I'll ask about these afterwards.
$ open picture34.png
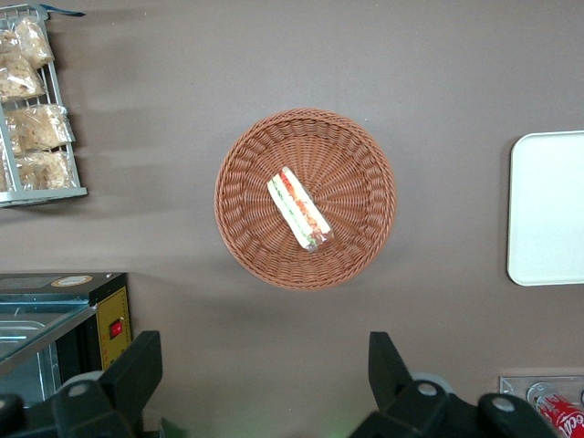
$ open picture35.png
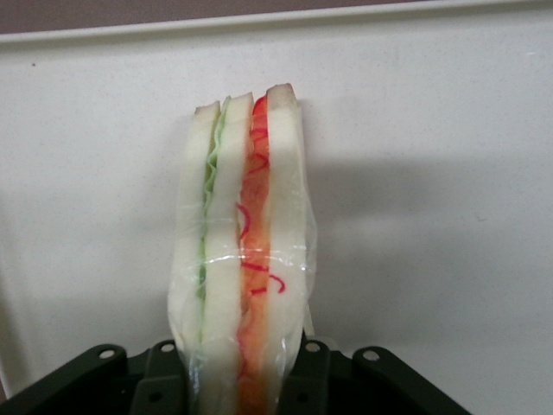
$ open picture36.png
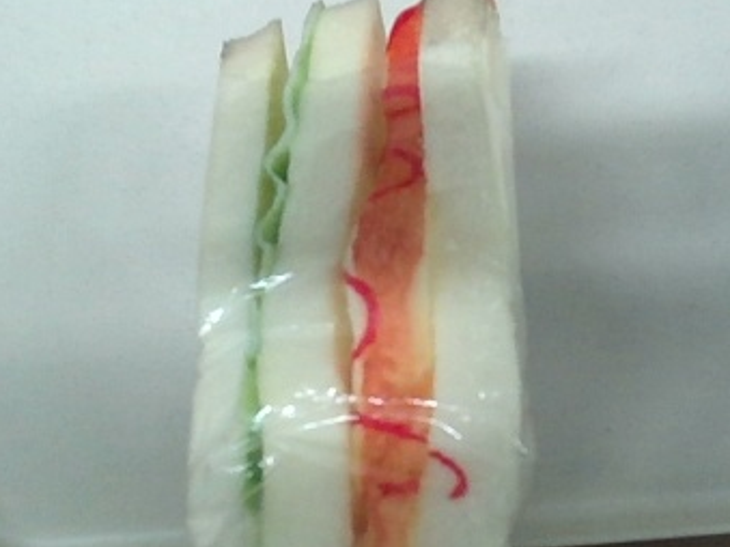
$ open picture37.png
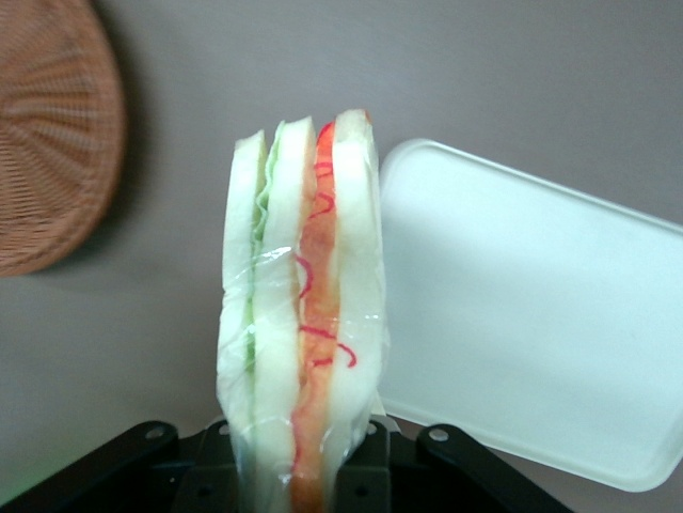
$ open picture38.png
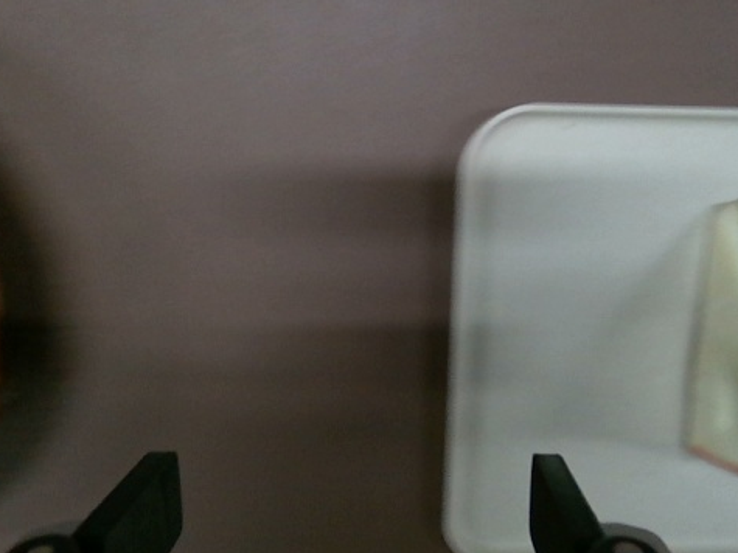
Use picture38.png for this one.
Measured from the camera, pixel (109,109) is 12 in away.
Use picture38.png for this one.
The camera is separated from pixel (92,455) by 14 in.
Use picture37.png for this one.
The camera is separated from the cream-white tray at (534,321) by 16 in.
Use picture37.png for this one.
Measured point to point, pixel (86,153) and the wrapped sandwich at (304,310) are 14 in apart.
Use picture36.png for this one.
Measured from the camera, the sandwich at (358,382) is 4 in away.
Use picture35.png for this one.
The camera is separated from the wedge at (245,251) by 4 in.
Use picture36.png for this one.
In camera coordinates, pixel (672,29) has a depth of 9 in.
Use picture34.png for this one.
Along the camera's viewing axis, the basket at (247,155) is 23 in out.
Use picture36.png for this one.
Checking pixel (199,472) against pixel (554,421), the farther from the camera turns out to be pixel (554,421).
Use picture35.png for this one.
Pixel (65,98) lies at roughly 7 in from the camera.
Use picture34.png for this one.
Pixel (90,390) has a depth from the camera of 4 in.
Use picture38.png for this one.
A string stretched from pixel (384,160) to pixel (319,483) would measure 7 in.
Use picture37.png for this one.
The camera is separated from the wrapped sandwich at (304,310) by 5 in.
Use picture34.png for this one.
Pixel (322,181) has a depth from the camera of 24 in.
